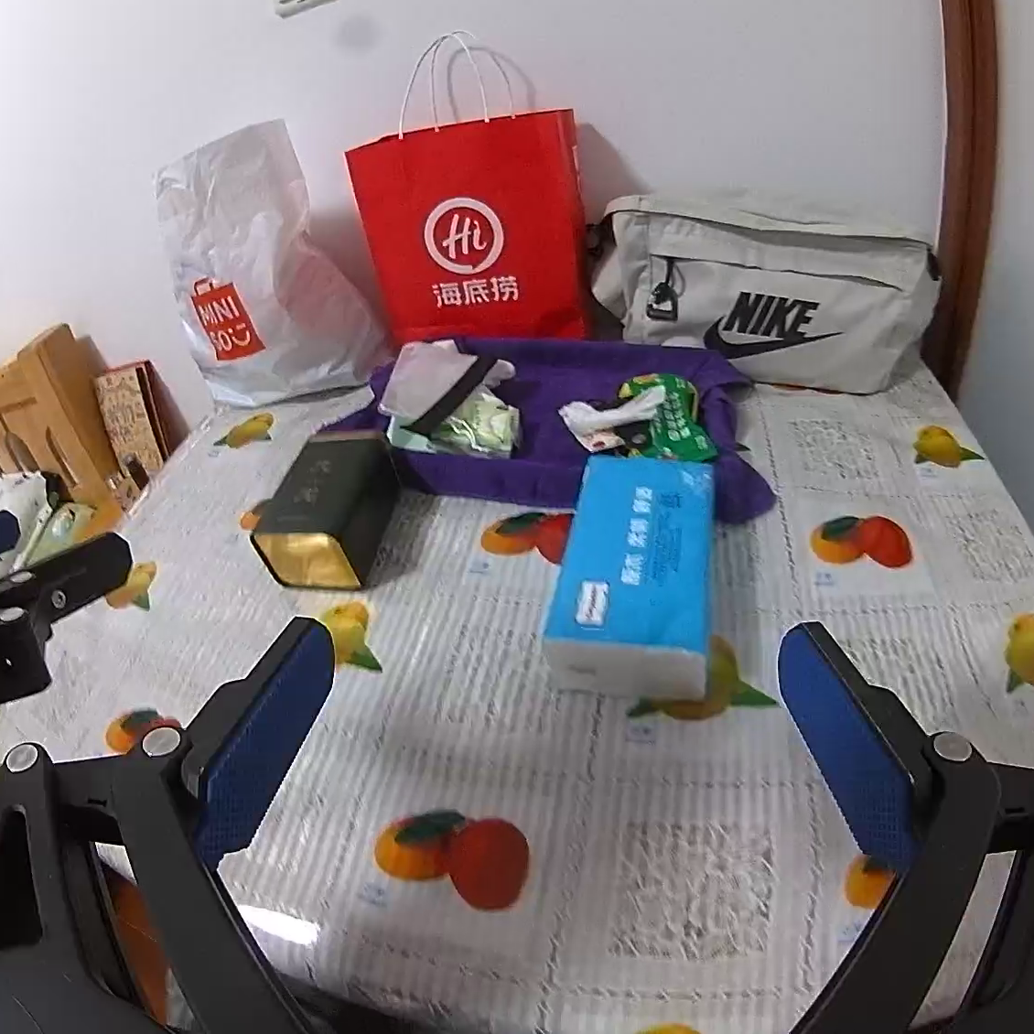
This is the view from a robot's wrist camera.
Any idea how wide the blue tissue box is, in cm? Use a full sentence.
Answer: The breadth of the blue tissue box is about 8.5 cm.
